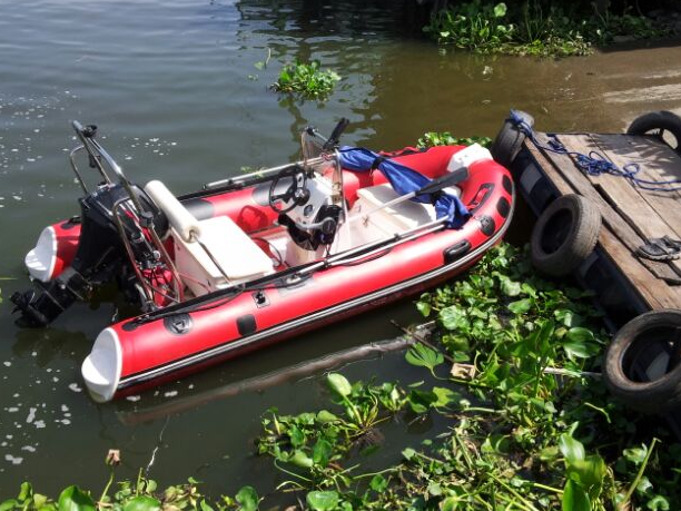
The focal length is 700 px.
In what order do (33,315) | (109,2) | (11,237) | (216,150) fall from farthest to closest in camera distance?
1. (109,2)
2. (216,150)
3. (11,237)
4. (33,315)

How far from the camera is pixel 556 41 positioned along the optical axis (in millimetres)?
11770

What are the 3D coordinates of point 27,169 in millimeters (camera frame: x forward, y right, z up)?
(7837, -3542, 969)

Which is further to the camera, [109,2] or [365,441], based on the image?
[109,2]

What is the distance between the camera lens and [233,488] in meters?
4.41

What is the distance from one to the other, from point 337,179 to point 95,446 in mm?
2632

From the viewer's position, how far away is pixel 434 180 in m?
6.50

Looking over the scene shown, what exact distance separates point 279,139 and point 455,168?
9.10 ft

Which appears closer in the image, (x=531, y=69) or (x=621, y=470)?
(x=621, y=470)

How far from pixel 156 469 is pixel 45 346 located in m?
1.59

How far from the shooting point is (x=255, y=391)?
521cm

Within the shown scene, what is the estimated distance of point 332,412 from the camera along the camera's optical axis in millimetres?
4999

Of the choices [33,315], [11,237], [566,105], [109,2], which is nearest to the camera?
[33,315]

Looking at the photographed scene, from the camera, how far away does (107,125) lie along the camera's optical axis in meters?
8.97

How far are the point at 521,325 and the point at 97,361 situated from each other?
125 inches

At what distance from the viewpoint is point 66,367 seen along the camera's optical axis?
17.3 ft

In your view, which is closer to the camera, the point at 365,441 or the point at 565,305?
the point at 365,441

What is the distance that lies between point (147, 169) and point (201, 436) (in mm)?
4052

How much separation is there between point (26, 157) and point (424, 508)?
6423mm

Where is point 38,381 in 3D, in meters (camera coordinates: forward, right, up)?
(5.14, -2.24, -0.93)

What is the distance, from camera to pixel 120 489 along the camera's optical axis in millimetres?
4373

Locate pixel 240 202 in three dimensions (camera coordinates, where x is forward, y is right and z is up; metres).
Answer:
(6.33, -0.90, 0.48)

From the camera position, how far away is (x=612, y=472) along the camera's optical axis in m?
4.15
